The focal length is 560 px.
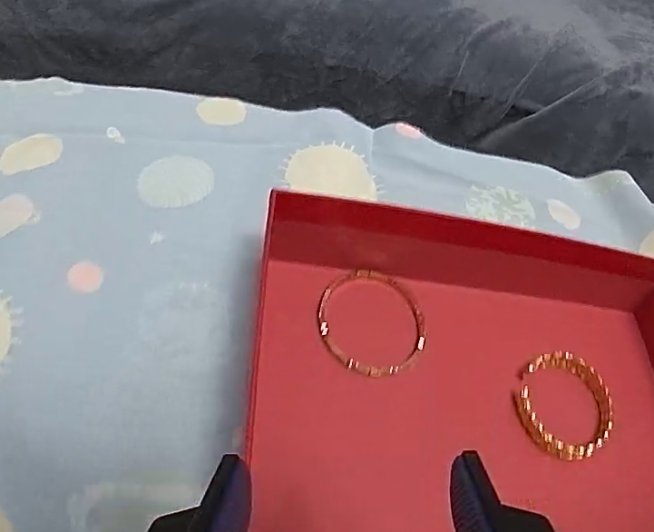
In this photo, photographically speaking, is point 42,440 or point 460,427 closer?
point 42,440

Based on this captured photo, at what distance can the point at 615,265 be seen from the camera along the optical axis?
29.0 centimetres

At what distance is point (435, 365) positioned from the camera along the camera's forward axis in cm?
26.6

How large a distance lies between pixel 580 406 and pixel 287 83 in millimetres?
636

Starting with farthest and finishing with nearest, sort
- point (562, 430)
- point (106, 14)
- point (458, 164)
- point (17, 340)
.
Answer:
point (106, 14) → point (458, 164) → point (562, 430) → point (17, 340)

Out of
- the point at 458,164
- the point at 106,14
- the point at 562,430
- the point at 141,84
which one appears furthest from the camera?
the point at 141,84

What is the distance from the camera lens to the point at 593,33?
841 millimetres

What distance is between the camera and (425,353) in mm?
269

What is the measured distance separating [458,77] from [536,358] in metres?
0.587

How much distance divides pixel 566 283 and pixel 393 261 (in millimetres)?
104

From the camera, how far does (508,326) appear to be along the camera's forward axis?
0.291 meters

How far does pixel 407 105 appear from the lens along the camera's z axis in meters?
0.791

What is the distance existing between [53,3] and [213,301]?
2.245 ft

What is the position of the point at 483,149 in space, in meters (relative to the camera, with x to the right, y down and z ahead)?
(0.241, -0.185, 0.837)

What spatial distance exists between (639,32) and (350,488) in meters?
1.072

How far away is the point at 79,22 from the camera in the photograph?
0.704m

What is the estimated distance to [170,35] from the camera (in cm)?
72.6

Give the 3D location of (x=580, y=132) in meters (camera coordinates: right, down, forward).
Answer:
(0.395, -0.218, 0.799)

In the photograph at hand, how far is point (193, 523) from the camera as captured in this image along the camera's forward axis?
0.089 meters

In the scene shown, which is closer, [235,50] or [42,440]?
[42,440]

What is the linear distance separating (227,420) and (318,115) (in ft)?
0.755

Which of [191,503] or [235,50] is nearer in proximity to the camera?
[191,503]

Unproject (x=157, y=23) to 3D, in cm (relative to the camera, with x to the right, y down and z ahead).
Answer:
(-24.0, -34.7, 71.5)
